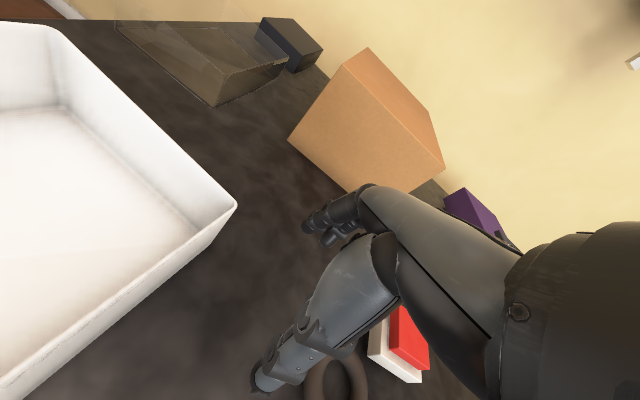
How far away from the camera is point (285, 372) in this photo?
0.109 meters

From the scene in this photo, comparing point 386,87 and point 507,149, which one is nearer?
point 386,87

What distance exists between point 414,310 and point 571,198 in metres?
1.495

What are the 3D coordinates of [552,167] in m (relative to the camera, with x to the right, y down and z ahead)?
(1.020, -0.143, 0.983)

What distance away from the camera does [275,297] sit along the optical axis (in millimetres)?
278

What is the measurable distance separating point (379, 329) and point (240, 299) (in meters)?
0.192

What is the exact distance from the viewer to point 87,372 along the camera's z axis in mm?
164

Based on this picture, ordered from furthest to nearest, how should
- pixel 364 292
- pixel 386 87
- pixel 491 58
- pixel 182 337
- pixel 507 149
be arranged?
pixel 507 149 → pixel 491 58 → pixel 386 87 → pixel 182 337 → pixel 364 292

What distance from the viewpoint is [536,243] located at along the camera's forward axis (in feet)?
4.008

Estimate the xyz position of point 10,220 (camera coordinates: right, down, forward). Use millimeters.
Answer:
(-246, 16, 178)

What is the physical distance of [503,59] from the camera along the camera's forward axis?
2.687 feet

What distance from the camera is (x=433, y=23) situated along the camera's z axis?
32.03 inches

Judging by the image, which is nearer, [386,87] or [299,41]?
[386,87]

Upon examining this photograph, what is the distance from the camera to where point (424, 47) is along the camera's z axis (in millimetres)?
860

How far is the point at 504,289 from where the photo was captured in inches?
2.03

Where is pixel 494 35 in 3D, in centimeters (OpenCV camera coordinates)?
(61.4, -57.9, 78.9)

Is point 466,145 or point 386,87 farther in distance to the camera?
point 466,145

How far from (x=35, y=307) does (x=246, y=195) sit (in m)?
0.214

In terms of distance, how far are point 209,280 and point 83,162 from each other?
0.175 m

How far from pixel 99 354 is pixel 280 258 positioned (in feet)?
0.605

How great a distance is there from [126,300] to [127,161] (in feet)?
0.554

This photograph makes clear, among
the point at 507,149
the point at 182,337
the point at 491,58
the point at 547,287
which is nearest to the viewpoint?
the point at 547,287

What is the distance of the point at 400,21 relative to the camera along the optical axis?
0.835m
